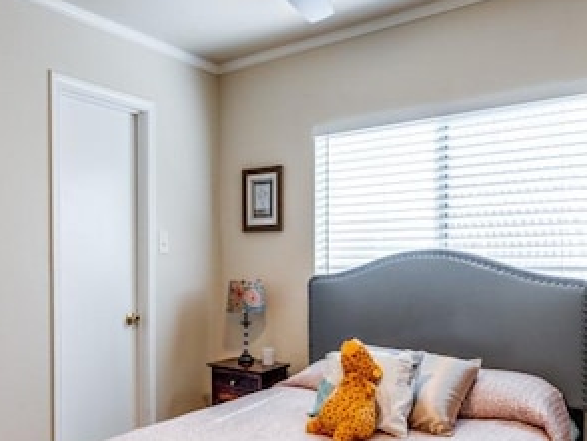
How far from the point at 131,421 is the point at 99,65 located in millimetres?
2061

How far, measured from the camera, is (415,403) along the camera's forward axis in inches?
92.6

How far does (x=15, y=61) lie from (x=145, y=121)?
89 cm

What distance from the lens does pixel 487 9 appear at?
3112mm

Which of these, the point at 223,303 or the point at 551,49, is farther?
the point at 223,303

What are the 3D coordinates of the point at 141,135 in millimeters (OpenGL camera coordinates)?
(-927, 504, -3574)

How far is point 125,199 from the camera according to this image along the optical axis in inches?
138

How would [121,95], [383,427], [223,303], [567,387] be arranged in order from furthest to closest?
[223,303] → [121,95] → [567,387] → [383,427]

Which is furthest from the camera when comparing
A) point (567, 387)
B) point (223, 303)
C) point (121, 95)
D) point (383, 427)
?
point (223, 303)

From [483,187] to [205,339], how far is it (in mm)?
1987

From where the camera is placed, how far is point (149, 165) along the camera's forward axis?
11.6 feet

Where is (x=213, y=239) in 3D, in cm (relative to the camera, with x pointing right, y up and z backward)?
(-55, -14, -400)

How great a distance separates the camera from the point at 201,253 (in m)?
3.89

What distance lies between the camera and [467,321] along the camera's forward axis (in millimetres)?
2913

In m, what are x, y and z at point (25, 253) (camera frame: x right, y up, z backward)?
(-1.31, -0.16, -2.79)

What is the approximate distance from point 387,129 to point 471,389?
1523 mm

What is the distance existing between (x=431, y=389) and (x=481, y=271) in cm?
76

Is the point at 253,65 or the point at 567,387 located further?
the point at 253,65

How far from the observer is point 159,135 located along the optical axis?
11.9 ft

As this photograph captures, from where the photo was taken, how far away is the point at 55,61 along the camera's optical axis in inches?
118

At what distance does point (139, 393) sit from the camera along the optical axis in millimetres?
3471

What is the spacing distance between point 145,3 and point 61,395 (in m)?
2.08

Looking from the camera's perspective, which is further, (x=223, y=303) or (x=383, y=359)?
(x=223, y=303)
